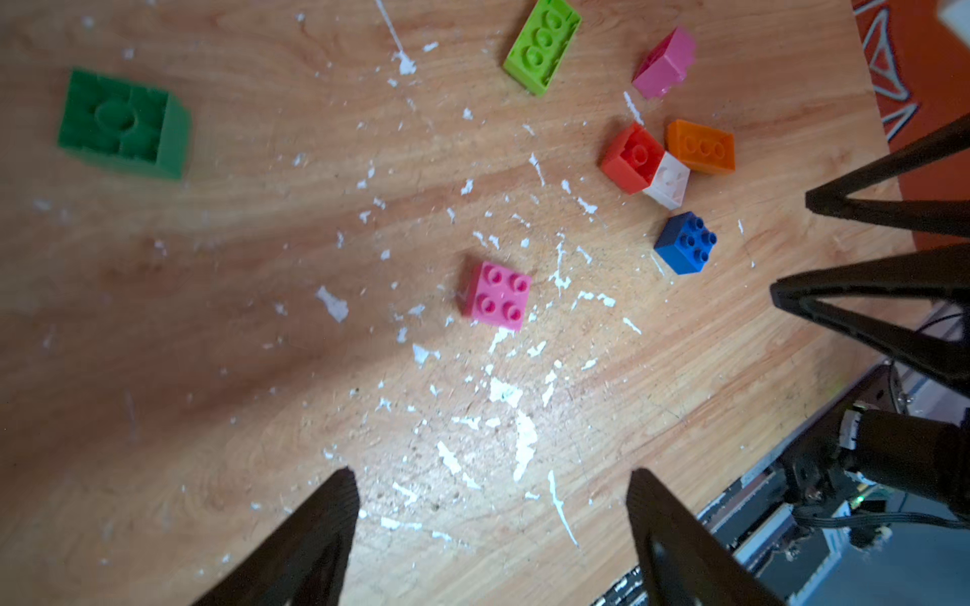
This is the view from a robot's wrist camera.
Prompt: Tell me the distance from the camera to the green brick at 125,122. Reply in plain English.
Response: About 5.6 inches from the camera.

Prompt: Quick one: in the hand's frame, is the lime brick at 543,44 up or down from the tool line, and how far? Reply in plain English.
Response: Move 4.9 inches up.

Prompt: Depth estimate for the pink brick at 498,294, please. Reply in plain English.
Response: It's about 7.6 inches away.

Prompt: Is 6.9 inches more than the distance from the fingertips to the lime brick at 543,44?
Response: no

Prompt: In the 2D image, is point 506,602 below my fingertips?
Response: Yes.

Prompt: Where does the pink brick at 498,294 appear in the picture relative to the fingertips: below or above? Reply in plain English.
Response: The pink brick at 498,294 appears above the fingertips in the picture.

